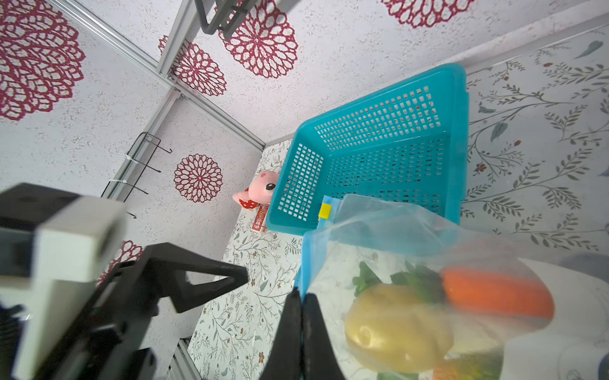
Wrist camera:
Q1. The spot at pixel (269, 44) is how far from the camera? Reply in plain English.
A1. The image puts the spot at pixel (269, 44) at a depth of 52.6 centimeters.

Q2. The spot at pixel (550, 116) is how far from the camera? Reply in plain English.
A2. The image puts the spot at pixel (550, 116) at a depth of 28.3 centimeters.

Q3. The spot at pixel (195, 38) is how far from the camera? Reply in plain English.
A3. The image puts the spot at pixel (195, 38) at a depth of 57.3 centimeters.

Q4. The spot at pixel (98, 42) is how far from the camera? Reply in plain English.
A4. The image puts the spot at pixel (98, 42) at a depth of 62.2 centimeters.

